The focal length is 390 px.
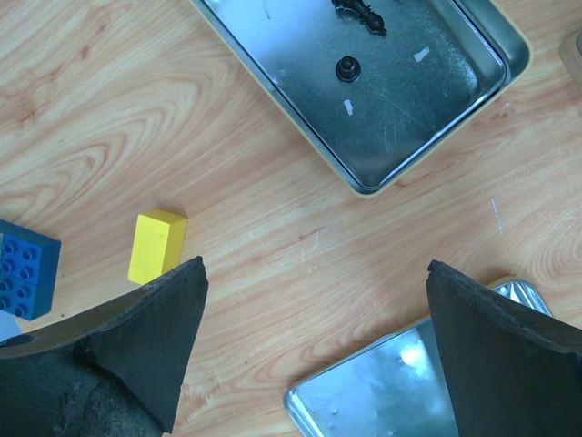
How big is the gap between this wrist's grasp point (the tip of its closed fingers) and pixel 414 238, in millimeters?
132

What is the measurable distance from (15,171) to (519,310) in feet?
1.186

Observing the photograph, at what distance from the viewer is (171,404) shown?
0.116 meters

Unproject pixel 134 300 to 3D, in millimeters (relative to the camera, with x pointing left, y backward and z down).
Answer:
(39, -102, 21)

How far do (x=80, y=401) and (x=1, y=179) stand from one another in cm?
32.6

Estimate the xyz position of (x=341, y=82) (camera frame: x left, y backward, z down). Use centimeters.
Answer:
(-3.3, -25.0, -8.7)

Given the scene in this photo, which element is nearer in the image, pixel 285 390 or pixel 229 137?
pixel 229 137

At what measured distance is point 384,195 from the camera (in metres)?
0.259

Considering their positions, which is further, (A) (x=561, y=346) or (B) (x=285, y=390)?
(B) (x=285, y=390)

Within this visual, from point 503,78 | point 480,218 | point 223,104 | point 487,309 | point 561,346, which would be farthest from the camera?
point 223,104

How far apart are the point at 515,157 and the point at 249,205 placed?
17.8 cm

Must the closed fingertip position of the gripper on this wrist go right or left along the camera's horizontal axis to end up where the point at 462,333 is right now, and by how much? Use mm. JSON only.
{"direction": "right", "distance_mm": 40}

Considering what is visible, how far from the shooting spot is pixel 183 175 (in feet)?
0.953

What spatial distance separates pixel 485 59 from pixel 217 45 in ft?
0.563

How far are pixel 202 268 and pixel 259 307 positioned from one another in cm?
15.5

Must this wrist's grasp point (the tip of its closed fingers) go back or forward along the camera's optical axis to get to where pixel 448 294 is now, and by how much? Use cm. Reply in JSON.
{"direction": "back", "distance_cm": 2.8}

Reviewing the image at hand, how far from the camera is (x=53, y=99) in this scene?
0.305 m

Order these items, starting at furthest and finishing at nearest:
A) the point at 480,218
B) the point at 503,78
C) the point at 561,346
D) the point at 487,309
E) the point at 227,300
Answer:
the point at 227,300
the point at 480,218
the point at 503,78
the point at 487,309
the point at 561,346

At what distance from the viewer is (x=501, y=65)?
8.88 inches

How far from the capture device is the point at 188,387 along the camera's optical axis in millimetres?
322

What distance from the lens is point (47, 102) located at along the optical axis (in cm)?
30.6

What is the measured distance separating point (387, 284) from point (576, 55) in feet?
0.574

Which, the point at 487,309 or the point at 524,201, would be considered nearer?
the point at 487,309

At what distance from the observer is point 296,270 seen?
28.2 centimetres

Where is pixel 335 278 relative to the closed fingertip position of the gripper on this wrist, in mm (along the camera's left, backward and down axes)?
(-22, -128, 23)

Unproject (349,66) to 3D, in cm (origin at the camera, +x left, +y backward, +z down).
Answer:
(-3.6, -23.8, -9.3)

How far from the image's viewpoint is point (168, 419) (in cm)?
11.4
